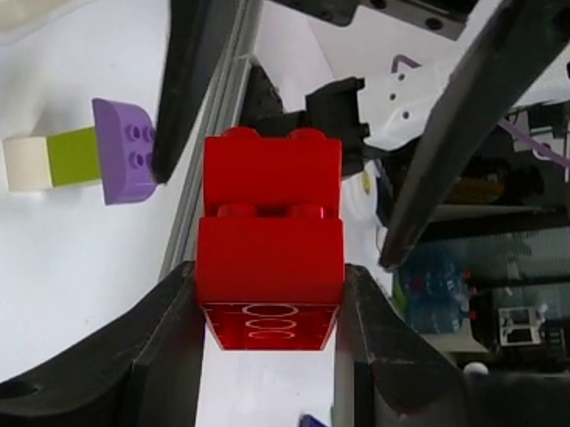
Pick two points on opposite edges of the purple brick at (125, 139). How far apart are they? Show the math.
True span ≈ 5.9 cm
Opposite edges: (121, 102), (134, 202)
Span in pixels = √((134 − 121)² + (202 − 102)²) = 101 px
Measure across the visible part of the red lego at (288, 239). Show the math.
True span ≈ 3.1 cm
Opposite edges: (200, 237), (343, 241)
Span in pixels = √((343 − 200)² + (241 − 237)²) = 143 px
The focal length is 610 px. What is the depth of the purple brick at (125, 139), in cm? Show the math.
Depth = focal length × true span / span in pixels = 610 × 5.9 / 101 = 35.6 cm
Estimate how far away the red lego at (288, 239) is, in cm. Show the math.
Depth = focal length × true span / span in pixels = 610 × 3.1 / 143 = 13.2 cm
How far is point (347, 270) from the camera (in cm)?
13.9
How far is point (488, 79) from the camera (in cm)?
15.4
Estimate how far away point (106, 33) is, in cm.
46.9
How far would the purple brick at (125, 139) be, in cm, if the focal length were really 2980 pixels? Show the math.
Depth = focal length × true span / span in pixels = 2980 × 5.9 / 101 = 174.1 cm
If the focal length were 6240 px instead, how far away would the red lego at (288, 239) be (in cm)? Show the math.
Depth = focal length × true span / span in pixels = 6240 × 3.1 / 143 = 135.3 cm
